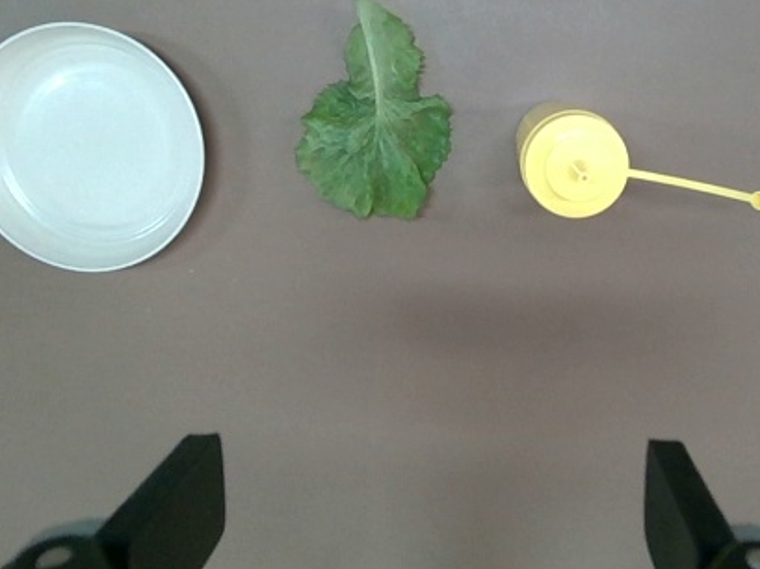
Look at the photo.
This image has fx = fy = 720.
Prompt: Looking at the image, is the green lettuce leaf at (372, 123) to the left or to the right of the gripper's fingertips?
Response: Left.

Prompt: With the green lettuce leaf at (372, 123) as the goal, is the required motion of the yellow squeeze bottle at (573, 162) to the left or to the right in the image?
Response: Left.

Prompt: Should the gripper move up or down in the image if it needs to get away from the yellow squeeze bottle at (573, 162)?
Response: Down.

Prompt: In the camera frame, which vertical direction should the end effector take to move toward the green lettuce leaf at (372, 123): up or down?
Response: Up.

Prompt: Is 0.4 m forward too short, in the sense that the gripper's fingertips would stop short of the yellow squeeze bottle at (573, 162)?
Response: No.

